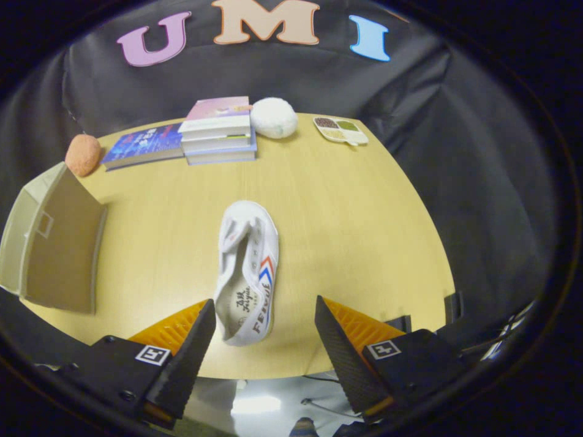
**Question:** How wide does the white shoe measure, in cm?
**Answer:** 7.5 centimeters

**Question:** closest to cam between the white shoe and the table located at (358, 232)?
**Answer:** the white shoe

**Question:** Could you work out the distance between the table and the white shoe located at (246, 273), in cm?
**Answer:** 22.7 centimeters

